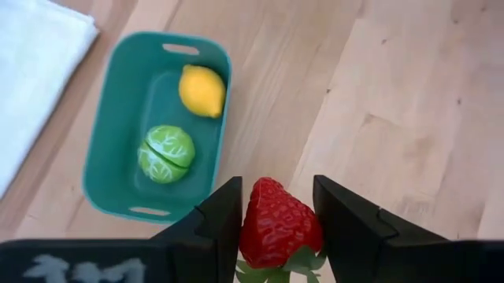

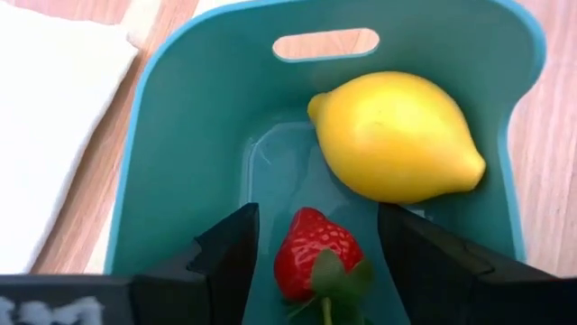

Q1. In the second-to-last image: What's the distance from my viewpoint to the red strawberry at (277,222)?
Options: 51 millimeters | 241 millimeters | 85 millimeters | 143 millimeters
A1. 85 millimeters

